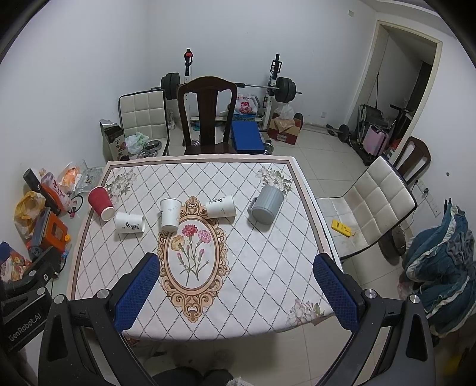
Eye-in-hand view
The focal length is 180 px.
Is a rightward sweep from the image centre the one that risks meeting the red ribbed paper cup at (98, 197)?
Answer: no
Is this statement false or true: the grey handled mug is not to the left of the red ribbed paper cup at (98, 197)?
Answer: true
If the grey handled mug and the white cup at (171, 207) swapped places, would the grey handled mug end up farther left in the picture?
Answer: yes
